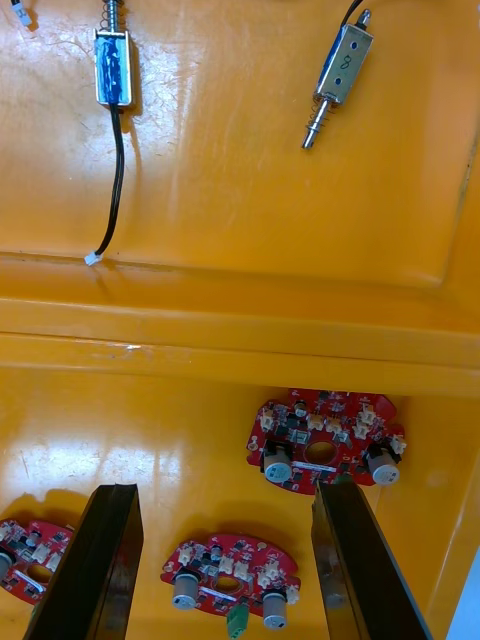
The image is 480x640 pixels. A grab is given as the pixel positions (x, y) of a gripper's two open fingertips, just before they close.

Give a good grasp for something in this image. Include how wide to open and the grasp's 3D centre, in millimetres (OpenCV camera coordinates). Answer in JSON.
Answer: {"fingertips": [[291, 79], [360, 111]], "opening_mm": 37, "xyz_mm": [46, -104, 188]}

